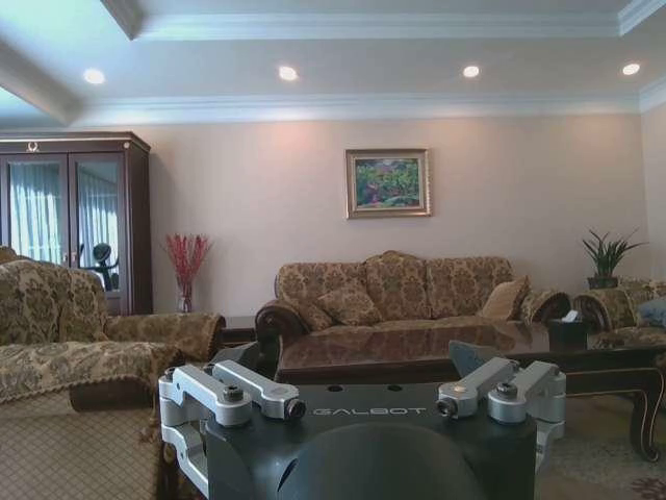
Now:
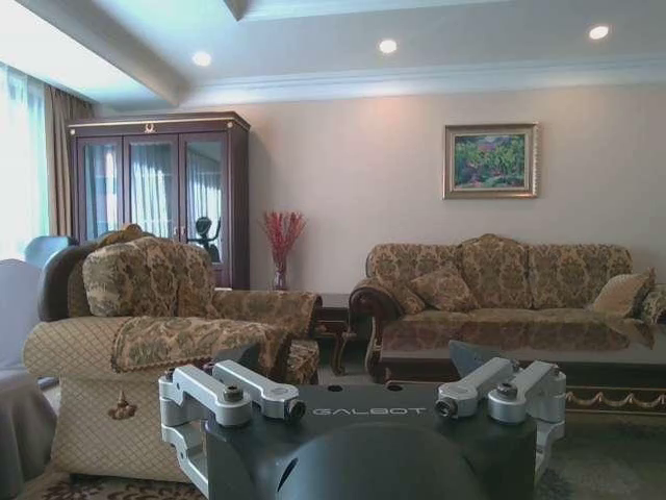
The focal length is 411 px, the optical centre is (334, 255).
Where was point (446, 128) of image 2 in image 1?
[347, 152]
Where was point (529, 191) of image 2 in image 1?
[424, 210]
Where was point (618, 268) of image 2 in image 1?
[501, 277]
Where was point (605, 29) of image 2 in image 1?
[475, 69]
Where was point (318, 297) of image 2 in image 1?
[221, 317]
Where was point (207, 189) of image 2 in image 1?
[102, 212]
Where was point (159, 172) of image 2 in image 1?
[49, 194]
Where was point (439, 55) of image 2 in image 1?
[337, 84]
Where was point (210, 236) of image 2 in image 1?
[110, 264]
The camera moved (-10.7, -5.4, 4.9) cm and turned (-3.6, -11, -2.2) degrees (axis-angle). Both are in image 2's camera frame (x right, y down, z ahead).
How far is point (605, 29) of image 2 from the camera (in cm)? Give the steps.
Match in image 1: (475, 69)
Lens distortion: small
Corrected for the turn = (475, 69) rotated by (3.6, 11, 2.2) degrees = (586, 25)
Shift in x = 586 - 605 = -19 px
Pixels from centre = 586 - 334 = 252 px
Depth = (focal length · move right - pixels from centre · move ahead) / shift = (411 · (-10.7) - 252 · 4.9) / (-19) = (-4397.7 - 1234.8) / (-19) = -5632.5 / (-19) = 296.4 cm
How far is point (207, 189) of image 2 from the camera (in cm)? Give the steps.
Match in image 1: (102, 212)
Lens distortion: small
Corrected for the turn = (102, 212) rotated by (3.6, 11, 2.2) degrees = (198, 183)
Shift in x = 198 - 207 = -9 px, too small to triangulate
Estimated depth ≈ 349.7 cm
